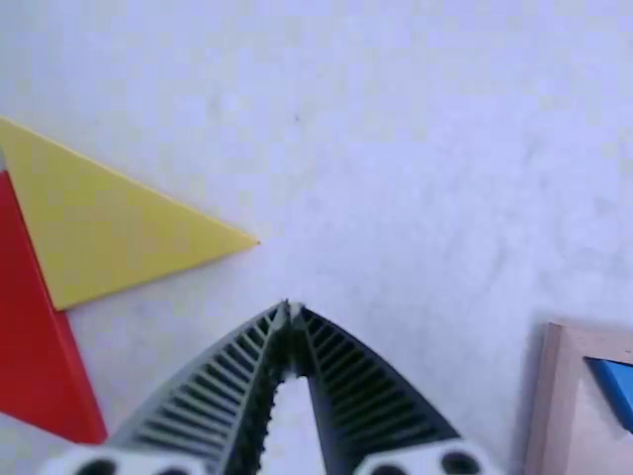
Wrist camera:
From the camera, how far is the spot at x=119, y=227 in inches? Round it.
5 inches

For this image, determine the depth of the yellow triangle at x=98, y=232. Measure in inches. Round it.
5 inches

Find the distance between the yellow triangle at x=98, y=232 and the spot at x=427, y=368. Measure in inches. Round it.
5 inches

